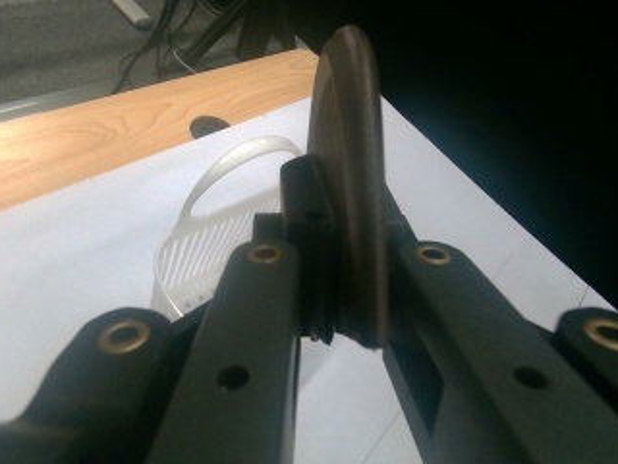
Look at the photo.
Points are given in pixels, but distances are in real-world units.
- Pixel (402, 120) to pixel (304, 111), how far? Answer in a sentence.
- The distance from pixel (402, 120) to pixel (304, 111) is 0.149 metres.
- Pixel (12, 43) to pixel (532, 223), how far? Answer in a sentence.
- The distance from pixel (12, 43) to pixel (532, 223) is 1.419 metres.
- Pixel (489, 203) to pixel (14, 58), how far? Answer in a sentence.
- The distance from pixel (489, 203) to pixel (14, 58) is 1.311 metres.
- What is the distance between the camera and pixel (402, 120)? Answer in a sentence.
- From where the picture was taken, pixel (402, 120) is about 0.564 metres away.
- nearer the camera? pixel (91, 45) or pixel (304, 111)
Answer in a sentence.
- Between pixel (304, 111) and pixel (91, 45), the nearer to the camera turns out to be pixel (304, 111).
- In this picture, how far from the camera is pixel (14, 58)? Answer in a sentence.
- Seen from the camera, pixel (14, 58) lies at a depth of 1.155 metres.
- Find the distance between pixel (532, 223) and the camera. Answer in a sentence.
- Along the camera's viewing axis, pixel (532, 223) is 0.695 metres out.
- Is the separation between pixel (12, 43) and the camera under 0.6 metres? Answer yes or no.
- no
